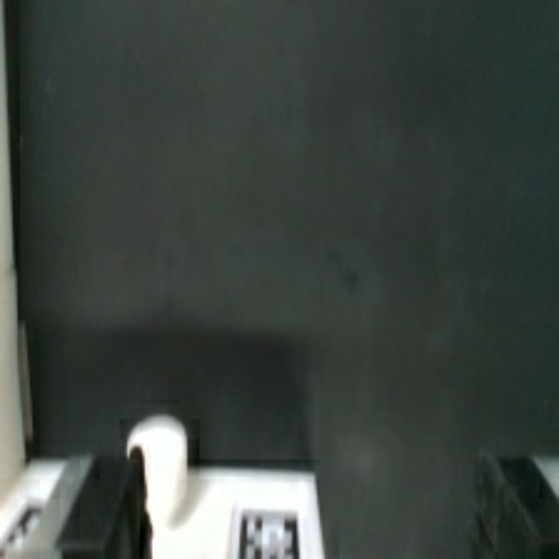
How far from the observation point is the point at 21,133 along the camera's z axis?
0.451ft

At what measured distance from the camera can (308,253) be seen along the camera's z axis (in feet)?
0.477

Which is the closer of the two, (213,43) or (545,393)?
(213,43)

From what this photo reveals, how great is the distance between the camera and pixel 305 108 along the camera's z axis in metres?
0.138

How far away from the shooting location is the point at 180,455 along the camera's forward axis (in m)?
0.143

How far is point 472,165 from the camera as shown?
142 millimetres

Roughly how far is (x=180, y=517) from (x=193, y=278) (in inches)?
1.93

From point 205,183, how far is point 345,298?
0.186 feet

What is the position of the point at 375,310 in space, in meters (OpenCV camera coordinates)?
(0.035, 0.008, 0.149)

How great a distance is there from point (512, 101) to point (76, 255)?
15.9 centimetres

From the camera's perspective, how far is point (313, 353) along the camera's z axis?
15.1cm

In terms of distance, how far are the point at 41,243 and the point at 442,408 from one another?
155 millimetres

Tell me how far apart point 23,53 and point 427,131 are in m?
0.140

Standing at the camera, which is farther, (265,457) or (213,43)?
(265,457)

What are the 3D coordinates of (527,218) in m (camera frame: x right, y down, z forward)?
(0.090, -0.012, 0.145)

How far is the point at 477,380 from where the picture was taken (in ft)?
0.504

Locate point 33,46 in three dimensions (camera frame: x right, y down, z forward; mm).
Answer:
(-85, -44, 134)

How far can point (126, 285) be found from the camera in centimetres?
14.5

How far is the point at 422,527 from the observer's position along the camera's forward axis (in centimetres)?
16.2

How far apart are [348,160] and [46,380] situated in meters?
0.122
